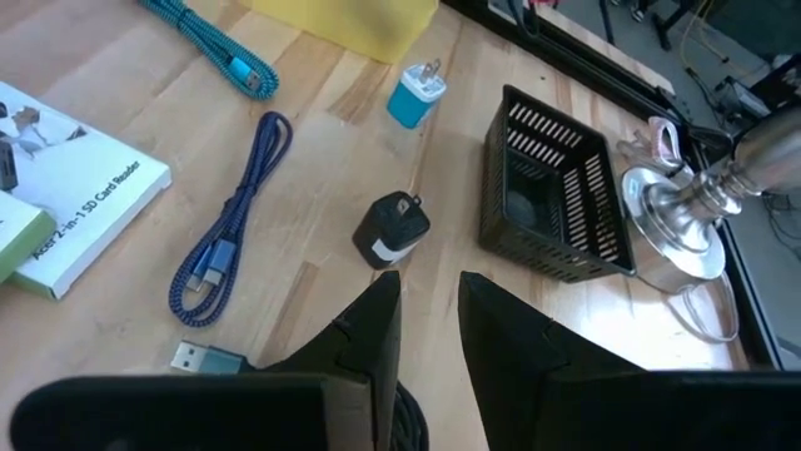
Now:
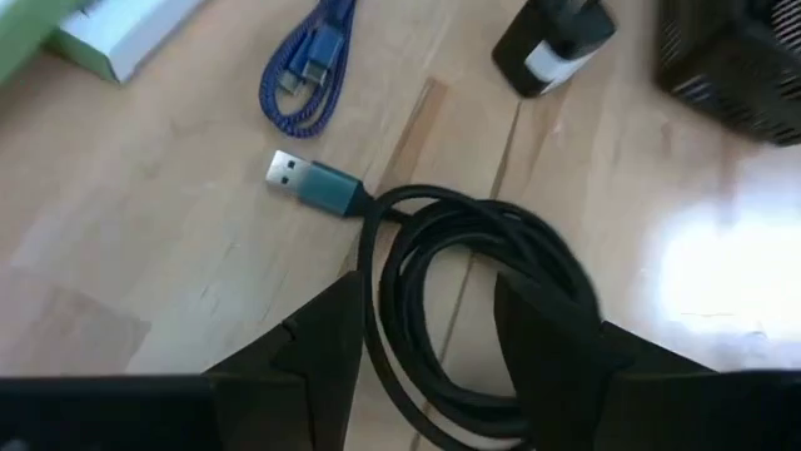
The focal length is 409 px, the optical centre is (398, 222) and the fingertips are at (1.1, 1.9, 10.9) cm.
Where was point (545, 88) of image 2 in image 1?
[390, 263]
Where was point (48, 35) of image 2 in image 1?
[7, 277]
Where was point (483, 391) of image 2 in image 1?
out of view
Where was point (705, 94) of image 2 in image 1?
[508, 252]
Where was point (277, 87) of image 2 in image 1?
[183, 288]
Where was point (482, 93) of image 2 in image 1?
[344, 269]
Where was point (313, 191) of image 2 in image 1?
[209, 368]
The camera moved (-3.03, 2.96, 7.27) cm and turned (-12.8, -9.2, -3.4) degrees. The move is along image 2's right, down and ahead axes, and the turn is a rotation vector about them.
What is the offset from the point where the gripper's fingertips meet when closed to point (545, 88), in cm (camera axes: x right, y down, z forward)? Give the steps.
In image 1: (390, 263)
Lens distortion: small
With the camera's turn undone = (390, 263) rotated by (12.8, 9.2, 3.4) degrees = (457, 172)
Shift in x = 457 − 545 = -88 px
Pixels from centre = 457 − 398 = 59 px
Depth = (focal length × move right − pixels from centre × move ahead) ÷ shift = (409 × (-3.03) − 59 × 7.27) ÷ (-88) = (-1239.27 − 428.93) ÷ (-88) = -1668.2 ÷ (-88) = 19.0 cm
Right of the camera = (x − centre x) × depth ÷ focal length = (545 − 398) × 19.0 ÷ 409 = 6.8 cm
Down from the camera = (y − centre y) × depth ÷ focal length = (88 − 222) × 19.0 ÷ 409 = -6.2 cm
Offset = (right, down, depth) − fingertips = (6.8, -6.2, 19.0) − (1.1, 1.9, 10.9) = (5.7, -8.1, 8.1) cm
Would the fingertips close on that exact spot? no
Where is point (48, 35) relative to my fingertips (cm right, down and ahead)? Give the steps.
In image 1: (7, 277)
Lens distortion: small
With the camera's turn undone = (7, 277) rotated by (12.8, 9.2, 3.4) degrees = (117, 165)
Shift in y = 165 − 35 = 130 px
Pixels from centre = 165 − 222 = -57 px
Depth = (focal length × move down − pixels from centre × move ahead) ÷ shift = (409 × 2.96 − (-57) × 7.27) ÷ 130 = (1210.64 − (-414.39)) ÷ 130 = 1625.03 ÷ 130 = 12.5 cm
Right of the camera = (x − centre x) × depth ÷ focal length = (48 − 398) × 12.5 ÷ 409 = -10.7 cm
Down from the camera = (y − centre y) × depth ÷ focal length = (35 − 222) × 12.5 ÷ 409 = -5.7 cm
Offset = (right, down, depth) − fingertips = (-10.7, -5.7, 12.5) − (1.1, 1.9, 10.9) = (-11.8, -7.6, 1.6) cm
Would the fingertips close on that exact spot? no
